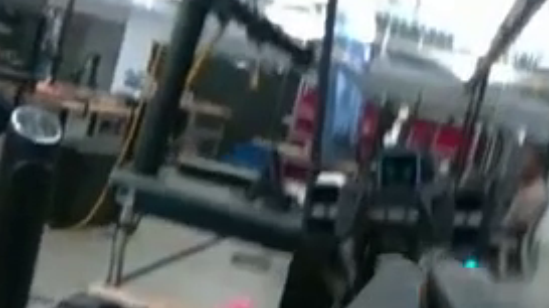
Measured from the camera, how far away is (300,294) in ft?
3.570

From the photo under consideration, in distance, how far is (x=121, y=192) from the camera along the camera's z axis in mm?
1203

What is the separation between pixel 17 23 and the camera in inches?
160.20

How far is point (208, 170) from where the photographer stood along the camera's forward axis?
1340 millimetres

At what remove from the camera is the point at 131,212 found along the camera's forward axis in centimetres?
120.5

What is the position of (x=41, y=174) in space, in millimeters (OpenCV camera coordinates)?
(-547, 49, 1636)

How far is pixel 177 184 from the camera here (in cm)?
123.1

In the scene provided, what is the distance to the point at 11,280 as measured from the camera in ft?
5.322

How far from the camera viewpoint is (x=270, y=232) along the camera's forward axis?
1113 millimetres

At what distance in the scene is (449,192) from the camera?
644 mm
